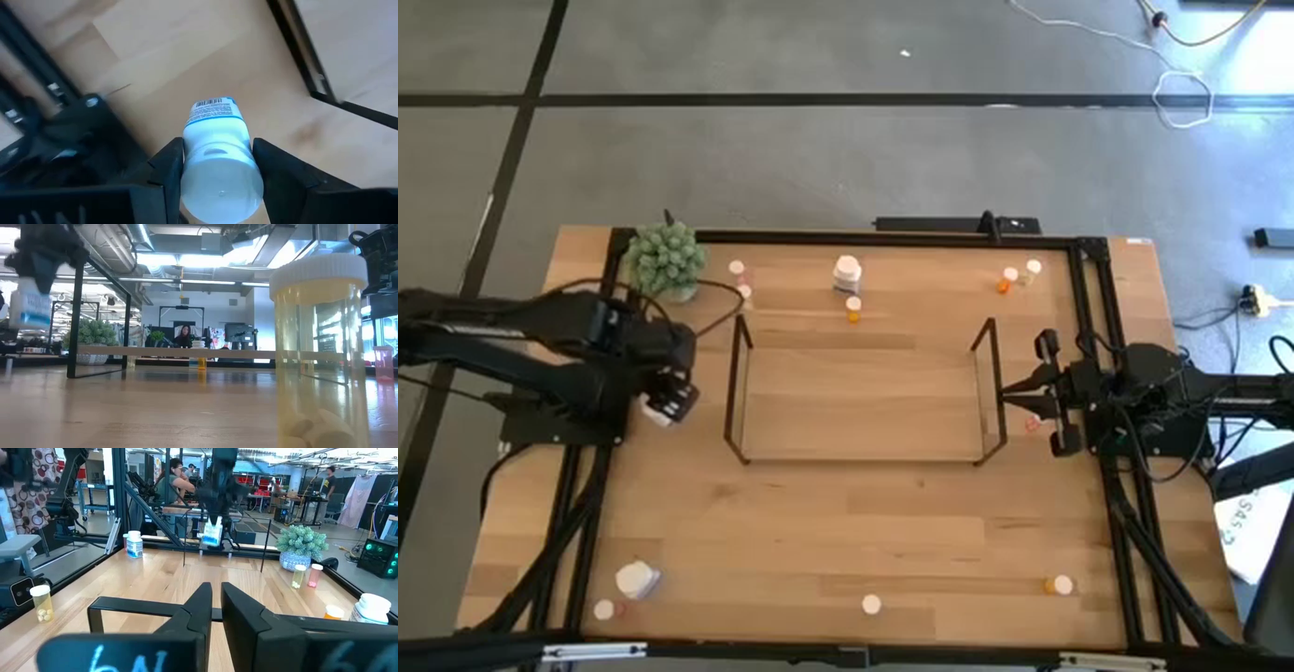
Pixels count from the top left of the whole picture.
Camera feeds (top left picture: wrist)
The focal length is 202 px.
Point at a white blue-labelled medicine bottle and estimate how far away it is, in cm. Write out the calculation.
Position in the image: (217, 165)
Edges: (184, 160), (254, 160)
Span in the image = 254 − 184 = 70 px
Real span ≈ 3.2 cm
Depth = focal length × real span / span in the image = 202 × 3.2 / 70 = 9.2 cm
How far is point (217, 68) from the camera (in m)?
0.237
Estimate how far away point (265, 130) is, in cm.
26.8
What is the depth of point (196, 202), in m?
0.092
